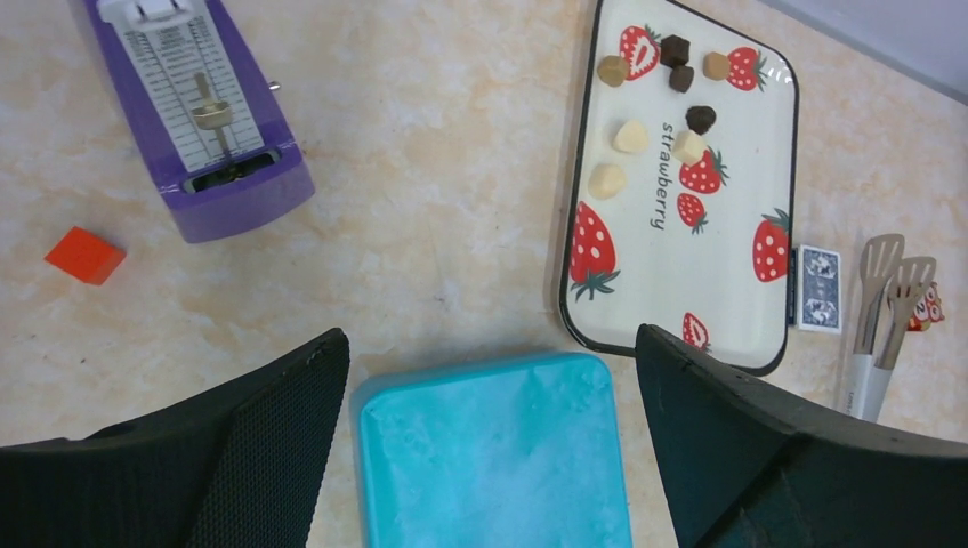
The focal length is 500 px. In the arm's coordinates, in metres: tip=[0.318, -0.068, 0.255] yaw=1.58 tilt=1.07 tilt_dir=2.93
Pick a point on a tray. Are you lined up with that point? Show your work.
Tray: at (489, 453)
Spot straight below the gripper: (373, 348)
Offset right in the image ≈ 0.068 m
Offset up in the image ≈ -0.070 m
Image right, in the arm's axes = (cos(yaw), sin(yaw)) = (cos(1.58), sin(1.58)) = (-0.009, 1.000)
Image up, in the arm's axes = (-sin(yaw), cos(yaw)) = (-1.000, -0.009)
Move = offset right × image right + offset up × image up = 0.068 × (-0.009, 1.000) + (-0.070) × (-1.000, -0.009) = (0.069, 0.069) m
Target = tip + move = (0.318, -0.068) + (0.069, 0.069) = (0.387, 0.001) m
Length of the move = √(0.069² + 0.069²) = 0.098 m
Lined up (within 0.02 m)? 0.098 ≥ 0.02, so no
